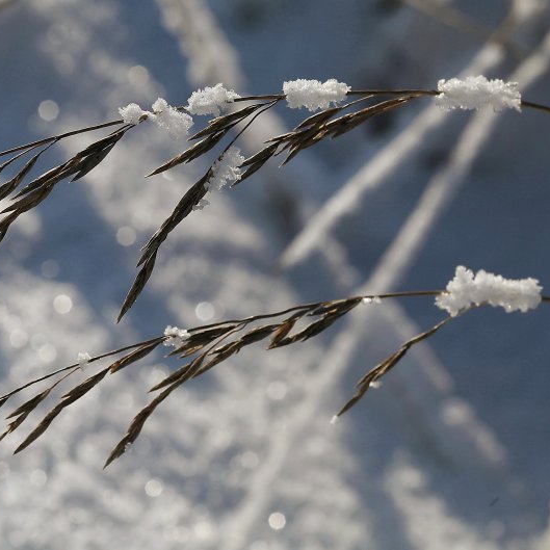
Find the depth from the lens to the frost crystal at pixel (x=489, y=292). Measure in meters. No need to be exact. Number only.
0.21
